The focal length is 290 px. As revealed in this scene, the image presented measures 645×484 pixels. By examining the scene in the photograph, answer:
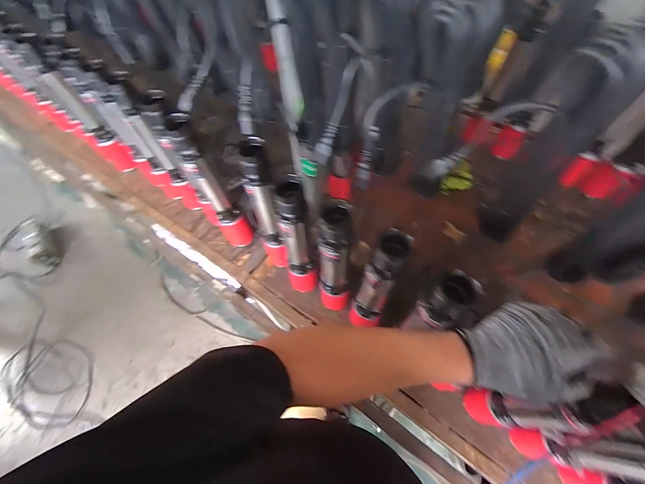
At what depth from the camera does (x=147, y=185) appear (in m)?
1.09

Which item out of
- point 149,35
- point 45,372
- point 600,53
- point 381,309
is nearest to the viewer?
point 600,53

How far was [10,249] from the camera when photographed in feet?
5.64

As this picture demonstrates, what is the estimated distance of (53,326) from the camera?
1.56 m

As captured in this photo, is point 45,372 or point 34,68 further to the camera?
point 45,372

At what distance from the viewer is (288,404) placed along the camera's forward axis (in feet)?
1.15

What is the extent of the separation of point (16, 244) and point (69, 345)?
0.73 m

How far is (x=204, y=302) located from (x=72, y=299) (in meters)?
0.74

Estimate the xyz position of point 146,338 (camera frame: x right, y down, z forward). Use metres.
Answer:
(-0.986, 0.541, 1.620)

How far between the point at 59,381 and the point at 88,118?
55.45 inches

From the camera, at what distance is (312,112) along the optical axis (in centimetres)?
56.4

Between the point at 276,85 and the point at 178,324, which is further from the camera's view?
the point at 178,324

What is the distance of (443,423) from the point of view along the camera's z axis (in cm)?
68.0

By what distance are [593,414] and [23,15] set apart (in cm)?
148.4

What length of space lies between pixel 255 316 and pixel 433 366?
56.9cm

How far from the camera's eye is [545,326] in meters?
0.33

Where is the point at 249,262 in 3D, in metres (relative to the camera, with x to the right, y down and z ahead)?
(-0.223, 0.062, 0.888)

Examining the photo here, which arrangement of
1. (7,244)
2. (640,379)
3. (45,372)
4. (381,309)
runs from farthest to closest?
(7,244) → (45,372) → (381,309) → (640,379)

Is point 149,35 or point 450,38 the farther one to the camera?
point 149,35

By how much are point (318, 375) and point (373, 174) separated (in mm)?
442

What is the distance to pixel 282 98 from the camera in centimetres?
67.1

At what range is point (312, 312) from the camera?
0.88 m

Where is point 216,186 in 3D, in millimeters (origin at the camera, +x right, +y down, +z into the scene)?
(-259, -136, 708)
